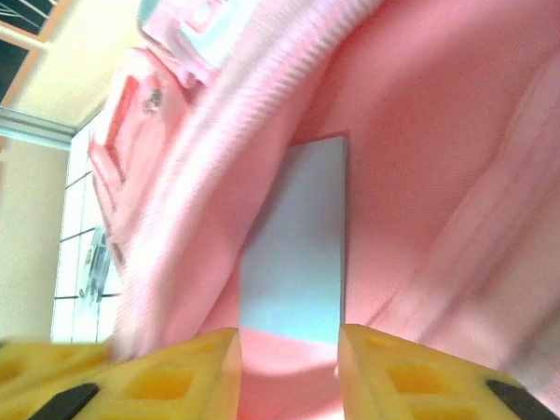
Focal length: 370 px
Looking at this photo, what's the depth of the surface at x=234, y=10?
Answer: The surface at x=234, y=10 sits about 19.3 cm away.
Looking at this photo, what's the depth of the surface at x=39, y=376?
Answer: The surface at x=39, y=376 sits about 9.4 cm away.
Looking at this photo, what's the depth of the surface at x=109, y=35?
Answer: The surface at x=109, y=35 sits about 48.3 cm away.
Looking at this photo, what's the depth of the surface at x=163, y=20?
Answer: The surface at x=163, y=20 sits about 24.7 cm away.
